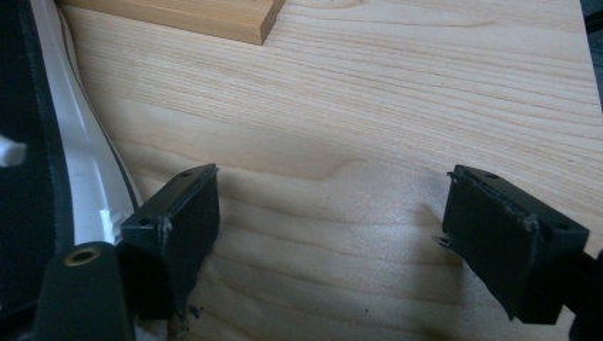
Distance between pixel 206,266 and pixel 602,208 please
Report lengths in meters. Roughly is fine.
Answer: 0.14 metres.
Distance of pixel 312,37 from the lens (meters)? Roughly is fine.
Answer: 0.15 metres.
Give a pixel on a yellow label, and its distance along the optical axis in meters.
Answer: This photo doesn't show any yellow label.
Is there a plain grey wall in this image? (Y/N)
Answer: N.
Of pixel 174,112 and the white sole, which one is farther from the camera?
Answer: Pixel 174,112.
